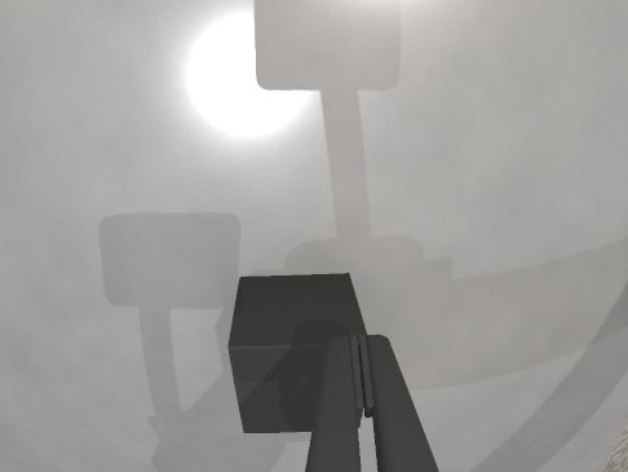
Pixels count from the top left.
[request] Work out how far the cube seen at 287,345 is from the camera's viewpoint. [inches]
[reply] 5.5
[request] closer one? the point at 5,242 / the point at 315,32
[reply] point at 315,32
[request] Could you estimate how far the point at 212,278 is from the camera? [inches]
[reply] 7.2
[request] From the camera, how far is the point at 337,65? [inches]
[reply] 5.8
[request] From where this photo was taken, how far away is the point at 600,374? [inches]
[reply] 9.7
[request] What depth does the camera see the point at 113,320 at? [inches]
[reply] 7.5
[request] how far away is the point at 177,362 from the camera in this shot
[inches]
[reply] 8.1
